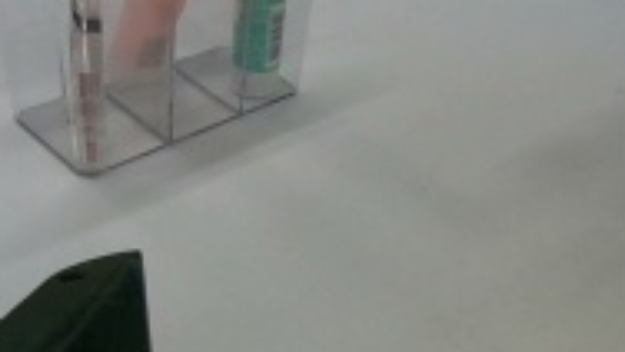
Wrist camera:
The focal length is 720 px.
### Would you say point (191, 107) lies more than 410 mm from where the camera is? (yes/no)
No.

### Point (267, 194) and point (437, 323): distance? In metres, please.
About 0.09 m, straight-line.

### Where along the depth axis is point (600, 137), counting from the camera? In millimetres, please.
388 mm.

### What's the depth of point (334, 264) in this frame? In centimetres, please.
Around 28 cm.

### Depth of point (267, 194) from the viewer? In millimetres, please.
It's about 312 mm away.

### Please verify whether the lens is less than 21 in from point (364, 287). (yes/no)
Yes.

